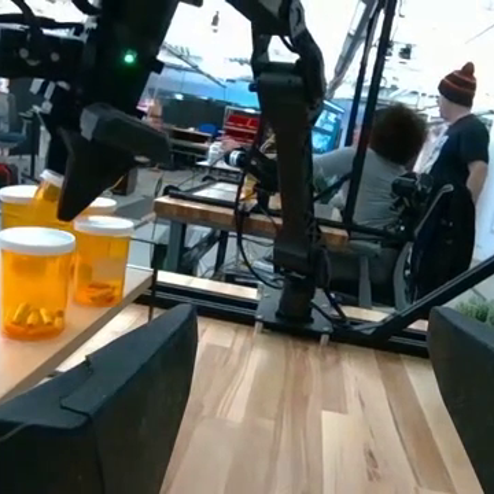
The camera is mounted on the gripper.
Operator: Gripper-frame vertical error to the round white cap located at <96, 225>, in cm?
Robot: down: 4 cm
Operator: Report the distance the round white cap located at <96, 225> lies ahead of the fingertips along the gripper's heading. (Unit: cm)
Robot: approx. 22 cm
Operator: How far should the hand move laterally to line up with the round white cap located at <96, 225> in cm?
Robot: left: 15 cm
